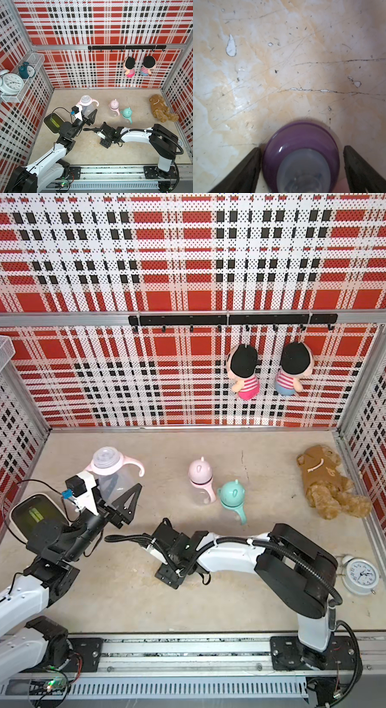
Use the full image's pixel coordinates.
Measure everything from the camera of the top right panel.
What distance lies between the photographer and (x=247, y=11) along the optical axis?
0.097 metres

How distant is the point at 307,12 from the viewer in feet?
0.316

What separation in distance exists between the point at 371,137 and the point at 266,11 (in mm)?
151

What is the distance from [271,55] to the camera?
3.89 inches

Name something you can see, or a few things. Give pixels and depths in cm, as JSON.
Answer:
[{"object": "purple collar", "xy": [296, 138], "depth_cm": 8.2}]

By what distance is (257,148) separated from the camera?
9.6cm

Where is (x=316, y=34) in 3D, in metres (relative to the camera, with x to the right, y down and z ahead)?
(0.025, -0.054, 0.097)

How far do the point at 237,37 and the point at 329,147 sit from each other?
11.5cm

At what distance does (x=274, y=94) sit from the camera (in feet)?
0.330

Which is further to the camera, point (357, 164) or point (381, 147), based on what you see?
point (381, 147)

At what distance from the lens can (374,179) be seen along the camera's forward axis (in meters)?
0.057

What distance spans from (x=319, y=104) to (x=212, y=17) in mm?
115

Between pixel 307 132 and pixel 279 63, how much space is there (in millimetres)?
61

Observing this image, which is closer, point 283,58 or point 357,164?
point 357,164

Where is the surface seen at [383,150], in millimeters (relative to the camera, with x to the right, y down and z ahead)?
(99, 53, 103)

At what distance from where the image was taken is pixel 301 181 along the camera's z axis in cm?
6.9

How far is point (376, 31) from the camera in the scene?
97 mm
